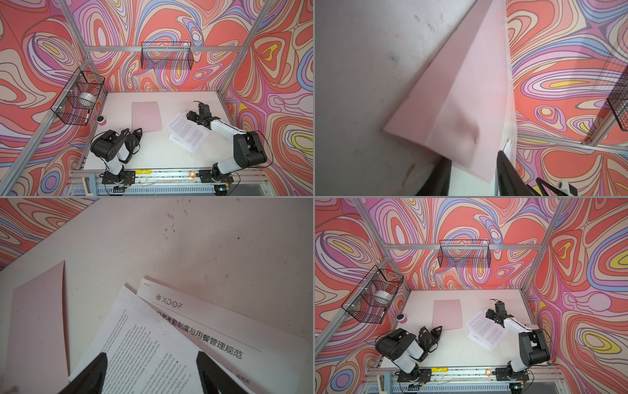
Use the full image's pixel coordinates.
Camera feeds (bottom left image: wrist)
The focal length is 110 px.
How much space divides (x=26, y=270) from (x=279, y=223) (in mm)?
687

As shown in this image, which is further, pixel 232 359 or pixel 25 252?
pixel 25 252

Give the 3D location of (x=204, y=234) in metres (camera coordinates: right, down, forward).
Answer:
(0.085, -0.091, 0.174)

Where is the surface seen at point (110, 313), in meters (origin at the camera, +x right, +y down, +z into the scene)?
(-0.081, 0.032, 0.220)

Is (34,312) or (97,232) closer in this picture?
(97,232)

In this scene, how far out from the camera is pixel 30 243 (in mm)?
446

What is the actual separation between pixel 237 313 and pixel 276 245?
0.300 ft

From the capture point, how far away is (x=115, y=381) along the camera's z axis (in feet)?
0.63

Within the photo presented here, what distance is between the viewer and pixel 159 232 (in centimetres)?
20.6

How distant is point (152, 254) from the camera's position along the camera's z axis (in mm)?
205

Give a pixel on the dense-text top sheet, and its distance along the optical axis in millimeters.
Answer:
(144, 350), 180 millimeters

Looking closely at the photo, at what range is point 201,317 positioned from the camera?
155 millimetres

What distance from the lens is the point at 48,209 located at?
343 mm

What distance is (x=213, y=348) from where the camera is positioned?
14.4 cm

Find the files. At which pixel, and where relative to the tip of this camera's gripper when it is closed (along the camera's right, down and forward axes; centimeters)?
[211,316], offset (8.5, -2.3, 5.6)

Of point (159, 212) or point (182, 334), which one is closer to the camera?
point (182, 334)

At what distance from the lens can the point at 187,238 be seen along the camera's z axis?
7.19 inches

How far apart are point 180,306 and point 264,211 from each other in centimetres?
16.3

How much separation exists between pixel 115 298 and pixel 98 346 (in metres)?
0.10
